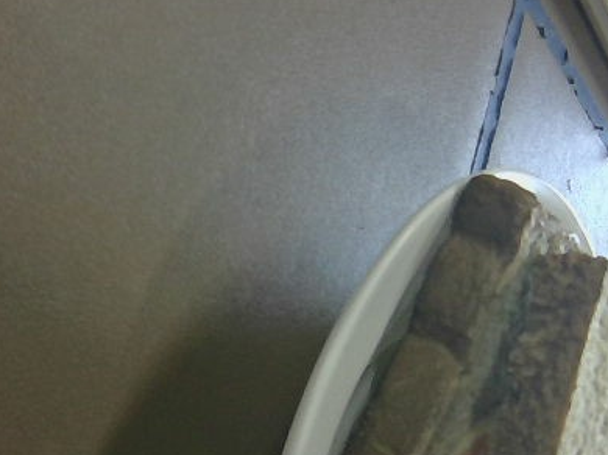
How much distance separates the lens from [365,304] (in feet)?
0.494

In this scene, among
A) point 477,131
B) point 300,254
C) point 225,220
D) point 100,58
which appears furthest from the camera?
point 477,131

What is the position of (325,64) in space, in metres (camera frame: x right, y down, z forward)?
(0.005, -0.041, 0.187)

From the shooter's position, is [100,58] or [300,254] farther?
[300,254]

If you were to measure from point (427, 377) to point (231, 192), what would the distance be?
2.42 inches

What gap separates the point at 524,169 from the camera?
0.282m

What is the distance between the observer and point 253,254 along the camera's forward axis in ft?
0.552

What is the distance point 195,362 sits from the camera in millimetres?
155

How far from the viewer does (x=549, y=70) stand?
29.6 cm

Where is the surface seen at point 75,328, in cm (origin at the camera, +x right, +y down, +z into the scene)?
(-4.2, 1.9, 13.2)

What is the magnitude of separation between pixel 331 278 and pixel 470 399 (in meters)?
0.048

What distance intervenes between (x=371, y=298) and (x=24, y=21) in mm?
85

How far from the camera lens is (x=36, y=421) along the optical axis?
4.98 inches

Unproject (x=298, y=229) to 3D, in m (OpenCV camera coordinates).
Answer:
(-0.001, 0.001, 0.180)

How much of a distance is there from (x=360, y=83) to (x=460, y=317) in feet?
0.232

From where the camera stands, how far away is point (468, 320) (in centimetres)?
16.5

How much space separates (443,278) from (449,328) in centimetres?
1.2

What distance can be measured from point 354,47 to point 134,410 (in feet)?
0.362

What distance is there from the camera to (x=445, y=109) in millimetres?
234

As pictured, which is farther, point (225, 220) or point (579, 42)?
point (579, 42)

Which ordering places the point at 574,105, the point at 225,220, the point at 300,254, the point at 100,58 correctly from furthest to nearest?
the point at 574,105 > the point at 300,254 > the point at 225,220 > the point at 100,58

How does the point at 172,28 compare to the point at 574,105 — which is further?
the point at 574,105

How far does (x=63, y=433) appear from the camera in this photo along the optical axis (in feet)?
0.428
